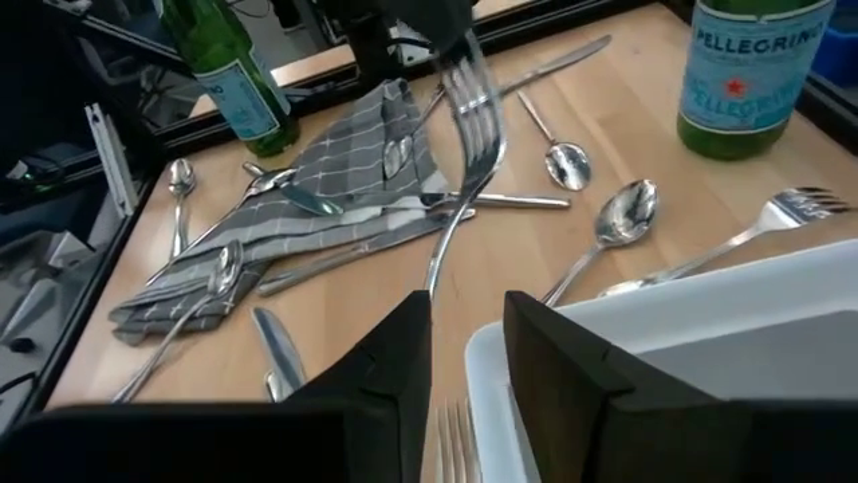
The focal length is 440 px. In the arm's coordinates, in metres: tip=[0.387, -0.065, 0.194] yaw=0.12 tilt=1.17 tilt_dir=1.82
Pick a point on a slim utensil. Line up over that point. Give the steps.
Slim utensil: at (416, 228)
Going straight down, the gripper lands: below the picture
Offset right in the picture ≈ -0.073 m
Offset up in the picture ≈ 0.230 m
Picture right, in the arm's axes = (cos(yaw), sin(yaw)) = (cos(0.12), sin(0.12)) = (0.993, 0.120)
Picture up, in the arm's axes = (-sin(yaw), cos(yaw)) = (-0.120, 0.993)
Move = offset right × picture right + offset up × picture up = -0.073 × (0.993, 0.120) + 0.230 × (-0.120, 0.993) = (-0.100, 0.220) m
New position = tip + move = (0.387, -0.065) + (-0.100, 0.220) = (0.287, 0.155) m
Distance to move = √((-0.100)² + 0.220²) = 0.242 m
Lined up before moving (within 0.02 m)? 0.242 ≥ 0.02, so no
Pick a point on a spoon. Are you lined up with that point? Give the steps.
Spoon: at (626, 215)
Going straight down, the gripper lands: below the picture
Offset right in the picture ≈ 0.101 m
Offset up in the picture ≈ 0.190 m
Picture right, in the arm's axes = (cos(yaw), sin(yaw)) = (cos(0.12), sin(0.12)) = (0.993, 0.120)
Picture up, in the arm's axes = (-sin(yaw), cos(yaw)) = (-0.120, 0.993)
Move = offset right × picture right + offset up × picture up = 0.101 × (0.993, 0.120) + 0.190 × (-0.120, 0.993) = (0.077, 0.201) m
New position = tip + move = (0.387, -0.065) + (0.077, 0.201) = (0.464, 0.136) m
Distance to move = √(0.077² + 0.201²) = 0.215 m
Lined up (within 0.02 m)? 0.215 ≥ 0.02, so no
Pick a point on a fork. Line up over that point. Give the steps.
Fork: at (806, 205)
Going straight down, the gripper lands: below the picture
Offset right in the picture ≈ 0.210 m
Offset up in the picture ≈ 0.162 m
Picture right, in the arm's axes = (cos(yaw), sin(yaw)) = (cos(0.12), sin(0.12)) = (0.993, 0.120)
Picture up, in the arm's axes = (-sin(yaw), cos(yaw)) = (-0.120, 0.993)
Move = offset right × picture right + offset up × picture up = 0.210 × (0.993, 0.120) + 0.162 × (-0.120, 0.993) = (0.189, 0.186) m
New position = tip + move = (0.387, -0.065) + (0.189, 0.186) = (0.576, 0.121) m
Distance to move = √(0.189² + 0.186²) = 0.265 m
Lined up before moving (within 0.02 m)? 0.265 ≥ 0.02, so no
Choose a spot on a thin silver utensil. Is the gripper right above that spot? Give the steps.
Thin silver utensil: at (224, 275)
Going straight down, the gripper lands: below the picture
Offset right in the picture ≈ -0.261 m
Offset up in the picture ≈ 0.208 m
Picture right, in the arm's axes = (cos(yaw), sin(yaw)) = (cos(0.12), sin(0.12)) = (0.993, 0.120)
Picture up, in the arm's axes = (-sin(yaw), cos(yaw)) = (-0.120, 0.993)
Move = offset right × picture right + offset up × picture up = -0.261 × (0.993, 0.120) + 0.208 × (-0.120, 0.993) = (-0.284, 0.175) m
New position = tip + move = (0.387, -0.065) + (-0.284, 0.175) = (0.103, 0.110) m
Distance to move = √((-0.284)² + 0.175²) = 0.334 m
Lined up (within 0.02 m)? 0.334 ≥ 0.02, so no
